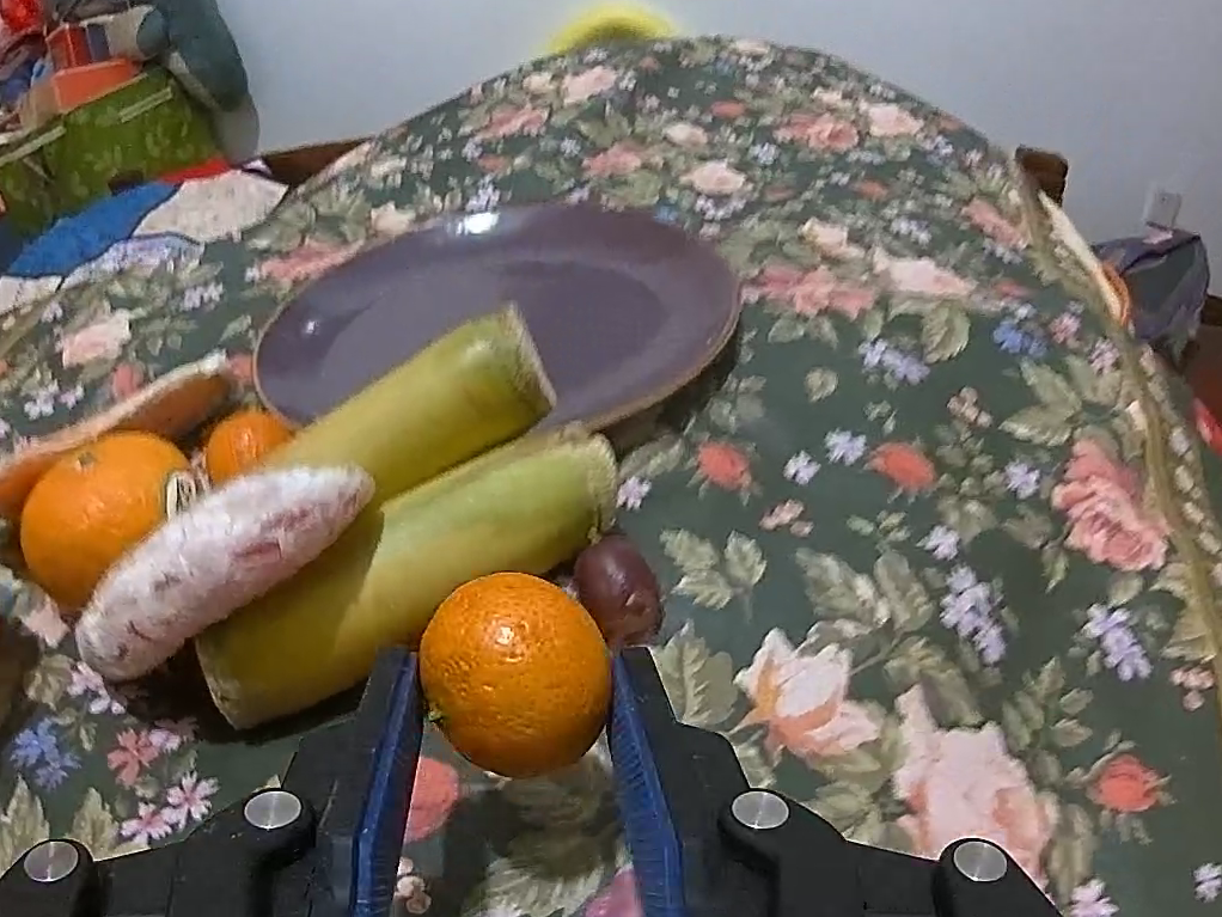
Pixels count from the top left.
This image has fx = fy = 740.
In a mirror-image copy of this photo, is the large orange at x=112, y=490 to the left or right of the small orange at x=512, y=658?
Right.
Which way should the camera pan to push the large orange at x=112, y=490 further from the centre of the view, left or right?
Right.
